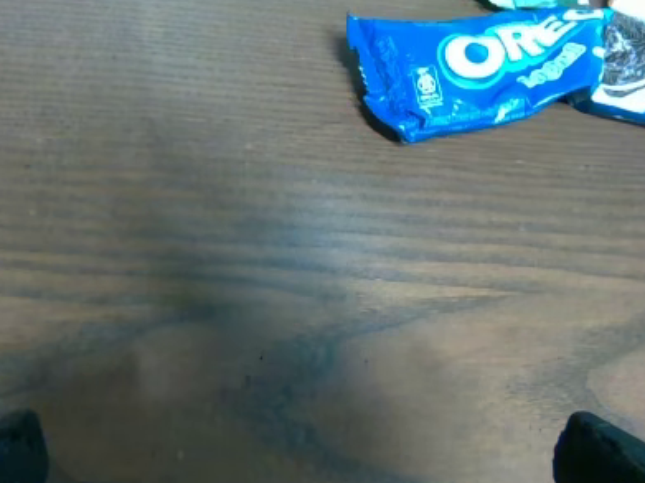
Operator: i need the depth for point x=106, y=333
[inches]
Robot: 6.7 in
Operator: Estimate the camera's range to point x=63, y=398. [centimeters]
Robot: 15.9 cm
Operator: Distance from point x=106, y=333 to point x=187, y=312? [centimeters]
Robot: 2.7 cm
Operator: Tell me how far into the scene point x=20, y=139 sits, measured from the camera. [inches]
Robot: 7.6 in
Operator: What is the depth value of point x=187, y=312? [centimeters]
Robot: 17.8 cm
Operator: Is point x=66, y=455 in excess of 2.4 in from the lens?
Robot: yes
